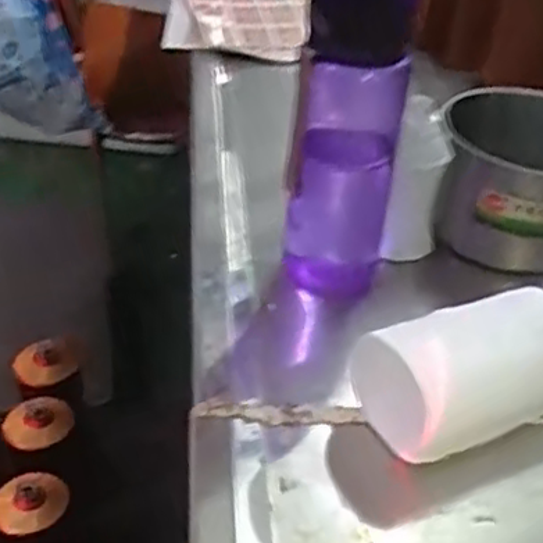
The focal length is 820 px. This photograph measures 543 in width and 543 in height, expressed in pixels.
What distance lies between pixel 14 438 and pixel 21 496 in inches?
4.25

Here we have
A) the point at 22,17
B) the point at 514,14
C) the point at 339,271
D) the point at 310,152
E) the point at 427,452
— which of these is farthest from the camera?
the point at 22,17

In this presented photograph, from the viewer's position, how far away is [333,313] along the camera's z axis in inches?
23.61

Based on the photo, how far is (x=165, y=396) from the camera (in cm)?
121.6

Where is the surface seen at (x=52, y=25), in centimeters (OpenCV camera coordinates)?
(-30.7, -34.3, 117.9)

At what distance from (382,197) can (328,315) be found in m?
0.094

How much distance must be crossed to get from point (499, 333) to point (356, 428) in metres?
0.103

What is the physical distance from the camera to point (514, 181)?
1.953ft

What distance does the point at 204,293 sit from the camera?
0.579m

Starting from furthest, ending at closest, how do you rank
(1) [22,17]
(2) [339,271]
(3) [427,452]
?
(1) [22,17]
(2) [339,271]
(3) [427,452]

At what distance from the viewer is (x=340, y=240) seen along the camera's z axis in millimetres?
591

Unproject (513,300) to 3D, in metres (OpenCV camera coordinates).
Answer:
(0.149, 0.018, 0.505)

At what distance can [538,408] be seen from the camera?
1.635 feet

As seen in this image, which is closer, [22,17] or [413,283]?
[413,283]

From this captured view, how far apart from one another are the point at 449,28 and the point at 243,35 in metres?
0.231

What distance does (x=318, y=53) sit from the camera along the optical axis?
49.5 centimetres

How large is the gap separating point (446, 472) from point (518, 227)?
207 millimetres

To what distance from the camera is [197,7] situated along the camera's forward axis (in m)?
0.974

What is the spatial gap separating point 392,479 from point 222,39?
1.884 feet

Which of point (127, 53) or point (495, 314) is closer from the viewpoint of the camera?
point (495, 314)

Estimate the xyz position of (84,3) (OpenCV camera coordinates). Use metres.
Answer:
(-0.367, -0.524, 1.653)

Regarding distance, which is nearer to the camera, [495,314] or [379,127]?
[495,314]

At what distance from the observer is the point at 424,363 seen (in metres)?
0.481
